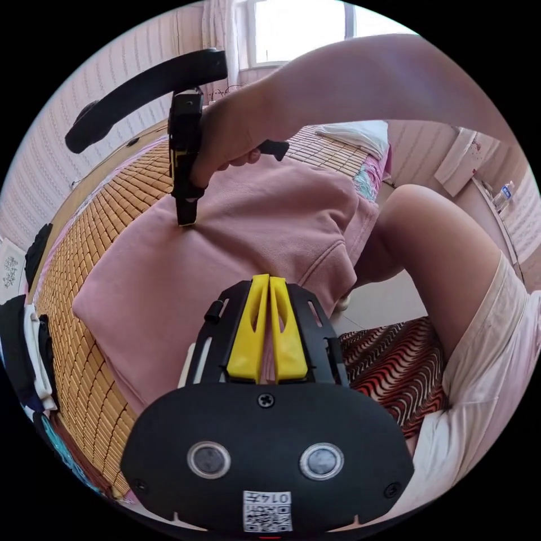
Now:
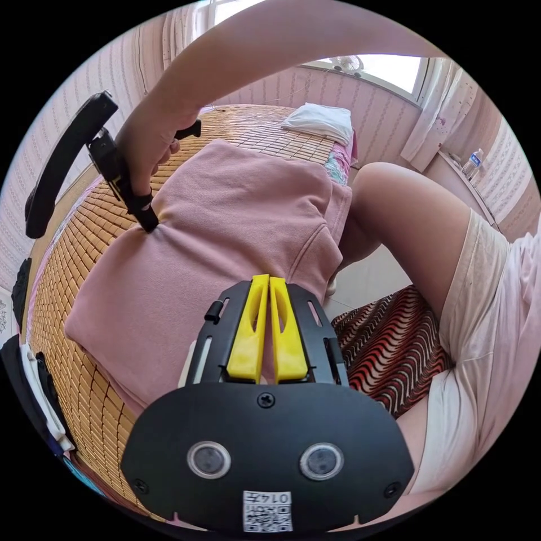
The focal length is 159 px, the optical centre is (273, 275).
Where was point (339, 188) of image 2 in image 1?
[365, 204]
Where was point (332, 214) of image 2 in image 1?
[354, 231]
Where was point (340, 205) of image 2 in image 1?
[363, 222]
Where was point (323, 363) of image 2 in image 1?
on the gripper
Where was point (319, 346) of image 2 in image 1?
on the gripper
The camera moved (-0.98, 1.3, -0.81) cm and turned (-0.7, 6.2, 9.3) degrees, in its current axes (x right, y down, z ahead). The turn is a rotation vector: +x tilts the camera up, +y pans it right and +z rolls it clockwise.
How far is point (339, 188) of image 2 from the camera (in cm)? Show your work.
Same point in image 1: (365, 204)
Lens distortion: too large to triangulate
Depth ≈ 30.1 cm
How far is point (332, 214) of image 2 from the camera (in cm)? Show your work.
Same point in image 1: (354, 231)
Lens distortion: too large to triangulate
Depth ≈ 27.8 cm
